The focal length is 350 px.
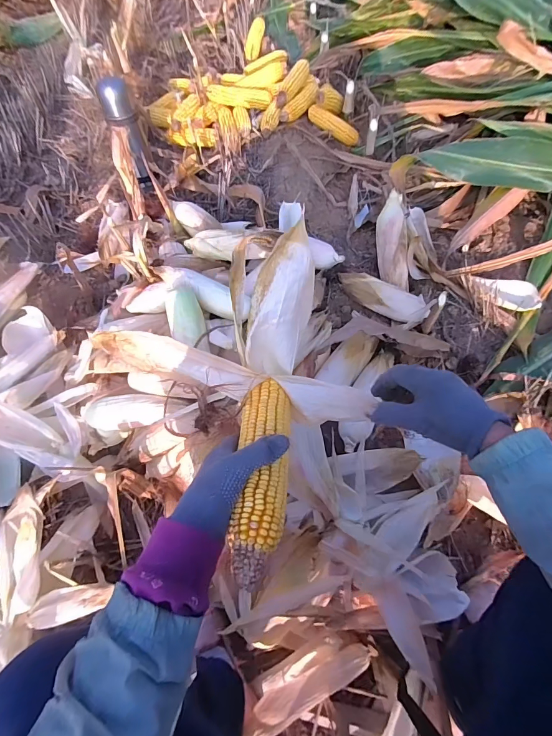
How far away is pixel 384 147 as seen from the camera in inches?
45.08

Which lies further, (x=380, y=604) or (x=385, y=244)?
(x=385, y=244)

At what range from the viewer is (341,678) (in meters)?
0.538

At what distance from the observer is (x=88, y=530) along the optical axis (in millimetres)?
658

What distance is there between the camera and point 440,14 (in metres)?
1.245

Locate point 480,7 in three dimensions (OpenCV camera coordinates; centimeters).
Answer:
(58.9, -104.3, 101.5)

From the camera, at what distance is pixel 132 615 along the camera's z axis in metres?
0.251

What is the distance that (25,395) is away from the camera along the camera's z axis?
745 mm

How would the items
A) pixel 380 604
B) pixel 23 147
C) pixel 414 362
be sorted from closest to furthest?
pixel 380 604 < pixel 414 362 < pixel 23 147

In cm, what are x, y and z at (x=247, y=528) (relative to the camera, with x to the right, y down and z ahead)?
(-2.4, 13.9, 30.3)

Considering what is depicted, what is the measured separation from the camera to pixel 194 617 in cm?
27.1

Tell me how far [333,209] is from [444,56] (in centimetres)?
80.0

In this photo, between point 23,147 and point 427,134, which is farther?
point 23,147

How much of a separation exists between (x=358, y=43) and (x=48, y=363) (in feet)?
4.999

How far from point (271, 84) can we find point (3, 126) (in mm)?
947

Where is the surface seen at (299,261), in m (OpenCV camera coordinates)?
(0.022, -0.102, 0.338)

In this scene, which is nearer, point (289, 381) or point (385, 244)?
point (289, 381)

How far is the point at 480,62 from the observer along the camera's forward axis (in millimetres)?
1084

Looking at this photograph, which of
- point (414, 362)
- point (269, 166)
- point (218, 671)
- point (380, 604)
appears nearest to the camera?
point (218, 671)

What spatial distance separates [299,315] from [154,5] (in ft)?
7.940

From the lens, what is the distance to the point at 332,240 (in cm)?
99.1

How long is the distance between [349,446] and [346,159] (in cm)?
93.8

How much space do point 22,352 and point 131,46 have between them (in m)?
1.481
